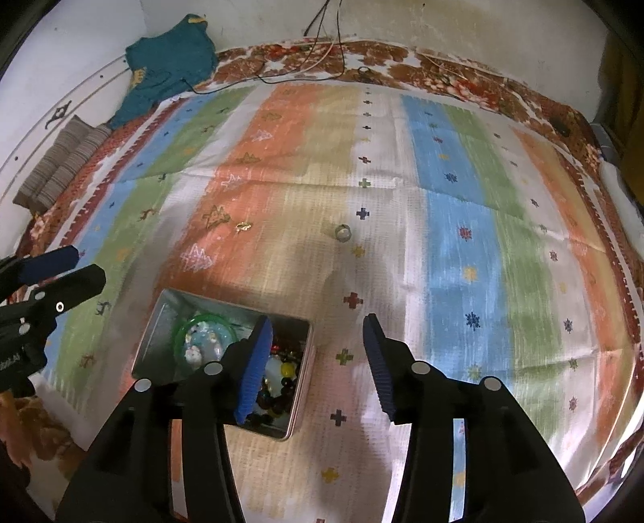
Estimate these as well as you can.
<question>Which one is closer to the lens, point 227,285 or point 503,163, in this image?
1. point 227,285
2. point 503,163</question>
<answer>1</answer>
<question>Which one is closer to the lens, point 392,259 or point 278,119, in this image?
1. point 278,119
2. point 392,259</question>
<answer>2</answer>
<question>Which one is closer to the lens, point 381,215 or point 123,169, in this image?
1. point 123,169
2. point 381,215</question>
<answer>2</answer>
<question>Using depth, how far is point 381,215 from point 503,163?
1. 27.7 inches
2. 13.3 inches</question>
<answer>2</answer>
